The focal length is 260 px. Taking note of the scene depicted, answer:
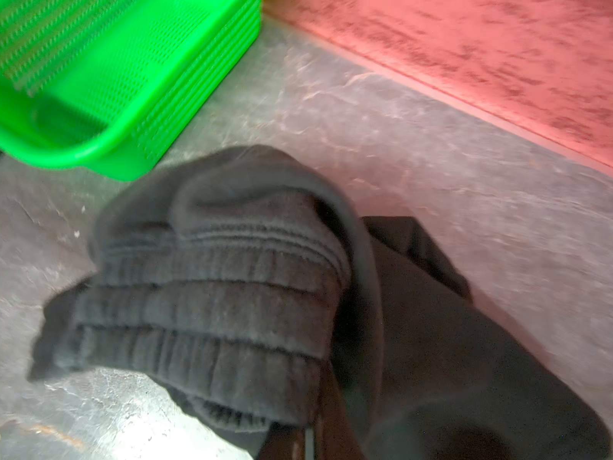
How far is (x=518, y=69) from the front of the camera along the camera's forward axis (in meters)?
0.31

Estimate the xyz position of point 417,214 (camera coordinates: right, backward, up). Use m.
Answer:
(0.129, -0.301, 0.017)

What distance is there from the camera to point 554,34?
0.27 meters

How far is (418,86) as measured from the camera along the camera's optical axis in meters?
0.36

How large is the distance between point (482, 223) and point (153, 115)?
0.38 m

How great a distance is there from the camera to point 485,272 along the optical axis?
0.28 meters

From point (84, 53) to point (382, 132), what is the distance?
17.42 inches

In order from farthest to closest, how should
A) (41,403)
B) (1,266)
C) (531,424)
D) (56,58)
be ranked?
(56,58) → (1,266) → (41,403) → (531,424)

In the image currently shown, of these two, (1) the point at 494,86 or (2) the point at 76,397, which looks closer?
(2) the point at 76,397

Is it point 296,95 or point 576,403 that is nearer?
point 576,403

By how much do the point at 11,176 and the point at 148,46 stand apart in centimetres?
24.4

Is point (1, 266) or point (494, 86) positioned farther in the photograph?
point (494, 86)

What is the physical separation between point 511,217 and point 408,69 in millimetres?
235

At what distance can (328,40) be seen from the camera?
0.39 metres

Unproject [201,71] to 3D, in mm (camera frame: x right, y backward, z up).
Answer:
(-123, -297, 175)

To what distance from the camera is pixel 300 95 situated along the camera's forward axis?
14.08 inches

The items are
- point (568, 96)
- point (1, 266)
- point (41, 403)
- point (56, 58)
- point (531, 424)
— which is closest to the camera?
point (531, 424)

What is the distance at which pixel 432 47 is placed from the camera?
34.0 cm

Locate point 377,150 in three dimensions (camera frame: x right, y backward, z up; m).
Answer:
(0.091, -0.329, 0.095)

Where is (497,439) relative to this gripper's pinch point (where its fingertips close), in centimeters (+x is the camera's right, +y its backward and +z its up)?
(15.4, -11.5, -10.7)

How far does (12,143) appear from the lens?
21.7cm

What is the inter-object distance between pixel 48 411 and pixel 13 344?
0.08 m

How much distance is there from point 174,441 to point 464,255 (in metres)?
0.33

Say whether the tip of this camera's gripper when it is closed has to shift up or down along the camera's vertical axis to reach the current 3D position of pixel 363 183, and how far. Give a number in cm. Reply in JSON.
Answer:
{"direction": "up", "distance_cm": 10.2}

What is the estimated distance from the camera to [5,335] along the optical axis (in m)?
0.26

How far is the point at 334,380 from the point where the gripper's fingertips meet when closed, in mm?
19

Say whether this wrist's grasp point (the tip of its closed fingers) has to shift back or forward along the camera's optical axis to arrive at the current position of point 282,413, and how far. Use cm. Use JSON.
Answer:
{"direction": "back", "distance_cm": 3.1}
